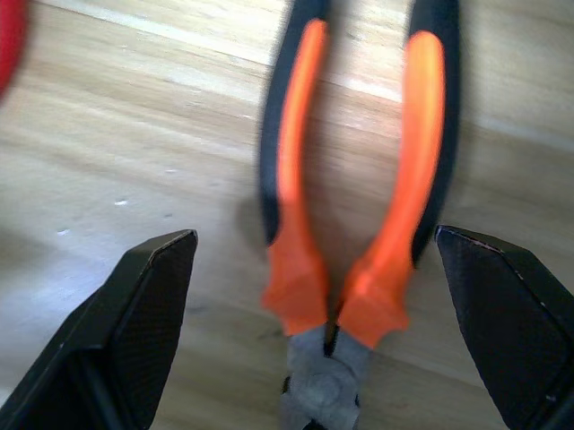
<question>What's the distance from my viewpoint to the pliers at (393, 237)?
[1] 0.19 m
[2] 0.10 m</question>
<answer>[2] 0.10 m</answer>
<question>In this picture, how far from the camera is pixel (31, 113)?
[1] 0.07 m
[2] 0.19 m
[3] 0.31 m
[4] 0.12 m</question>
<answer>[4] 0.12 m</answer>
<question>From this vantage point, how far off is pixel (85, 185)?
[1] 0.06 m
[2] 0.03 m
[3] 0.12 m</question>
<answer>[3] 0.12 m</answer>
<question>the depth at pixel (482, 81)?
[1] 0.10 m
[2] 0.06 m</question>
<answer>[1] 0.10 m</answer>
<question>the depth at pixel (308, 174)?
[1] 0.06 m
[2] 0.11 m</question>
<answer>[2] 0.11 m</answer>
